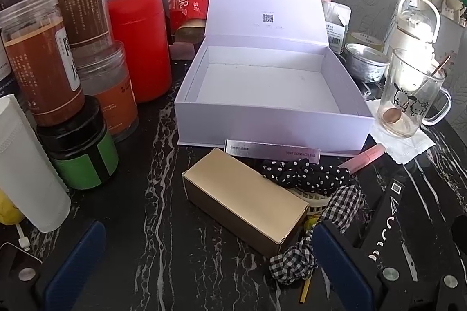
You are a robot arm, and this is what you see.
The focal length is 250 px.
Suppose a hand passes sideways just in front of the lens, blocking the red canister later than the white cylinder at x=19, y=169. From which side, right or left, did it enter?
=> left
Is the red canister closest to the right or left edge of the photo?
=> left
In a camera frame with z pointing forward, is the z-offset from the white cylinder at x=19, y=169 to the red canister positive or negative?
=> positive
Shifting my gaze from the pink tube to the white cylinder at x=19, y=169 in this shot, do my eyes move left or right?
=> left
